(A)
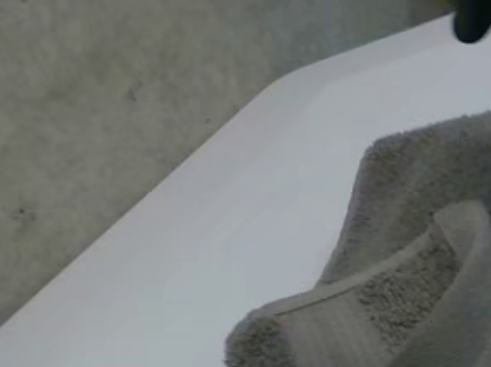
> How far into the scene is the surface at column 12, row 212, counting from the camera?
Somewhere near 0.662 m.
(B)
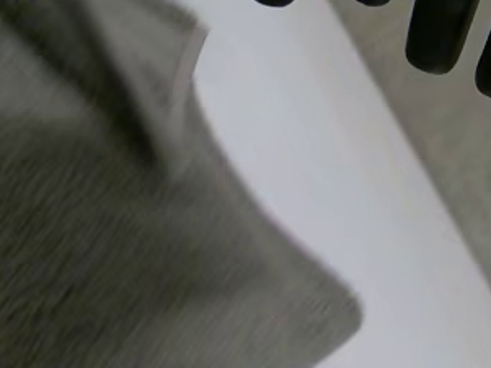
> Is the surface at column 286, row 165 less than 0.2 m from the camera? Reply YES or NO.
NO
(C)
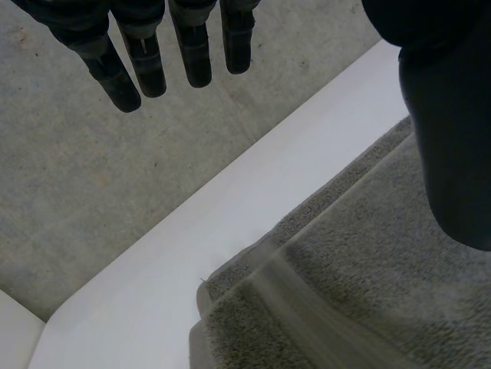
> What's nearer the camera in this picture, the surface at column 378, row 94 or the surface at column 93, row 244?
the surface at column 378, row 94
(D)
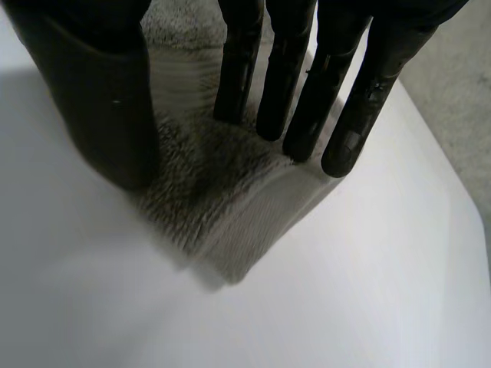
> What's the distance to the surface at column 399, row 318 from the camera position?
Somewhere near 0.214 m.
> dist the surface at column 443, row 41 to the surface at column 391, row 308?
I get 0.515 m.
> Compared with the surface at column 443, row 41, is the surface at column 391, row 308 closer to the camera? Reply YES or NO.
YES
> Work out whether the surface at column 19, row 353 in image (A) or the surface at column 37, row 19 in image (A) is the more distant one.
The more distant is the surface at column 37, row 19 in image (A).
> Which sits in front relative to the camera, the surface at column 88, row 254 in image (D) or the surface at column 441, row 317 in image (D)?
Pretty sure it's the surface at column 88, row 254 in image (D).
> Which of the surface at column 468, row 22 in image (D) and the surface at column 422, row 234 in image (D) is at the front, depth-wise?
The surface at column 422, row 234 in image (D) is nearer.
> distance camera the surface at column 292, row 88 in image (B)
The depth is 0.521 m.
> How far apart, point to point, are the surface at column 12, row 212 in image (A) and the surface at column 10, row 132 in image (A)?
approx 0.085 m
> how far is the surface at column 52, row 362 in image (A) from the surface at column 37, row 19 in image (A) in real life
About 0.397 m apart.
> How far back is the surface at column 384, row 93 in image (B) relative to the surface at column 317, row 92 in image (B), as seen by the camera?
It's 0.159 m deeper.
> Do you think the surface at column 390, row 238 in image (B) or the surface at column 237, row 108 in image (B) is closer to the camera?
The surface at column 237, row 108 in image (B) is in front.
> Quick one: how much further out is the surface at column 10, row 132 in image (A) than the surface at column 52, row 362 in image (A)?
It's 0.181 m farther away.
